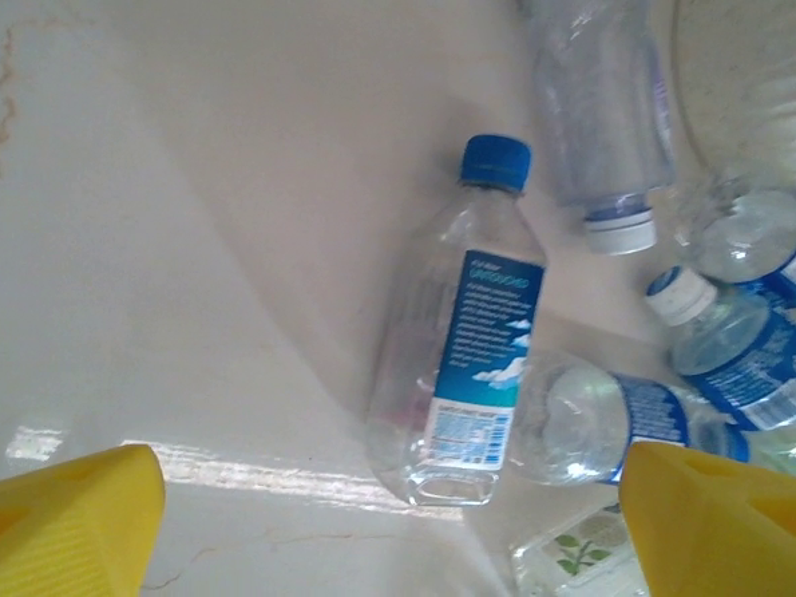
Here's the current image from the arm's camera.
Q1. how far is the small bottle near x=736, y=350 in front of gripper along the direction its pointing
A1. Close to 0.156 meters.

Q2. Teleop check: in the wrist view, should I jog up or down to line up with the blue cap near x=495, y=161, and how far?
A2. Approximately 0.018 meters up.

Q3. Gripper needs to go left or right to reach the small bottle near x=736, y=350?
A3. Right.

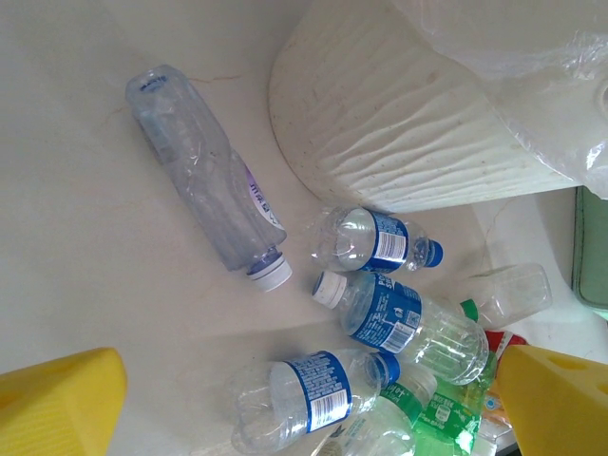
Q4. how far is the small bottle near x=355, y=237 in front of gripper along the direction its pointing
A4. Close to 0.214 meters.

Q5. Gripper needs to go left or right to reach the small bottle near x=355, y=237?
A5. Right.

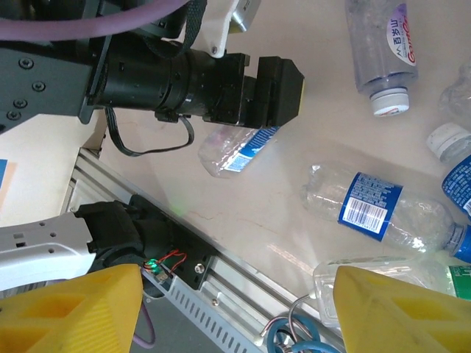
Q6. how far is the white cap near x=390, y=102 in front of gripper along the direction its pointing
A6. Close to 0.203 meters.

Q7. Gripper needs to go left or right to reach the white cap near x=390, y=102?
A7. Right.

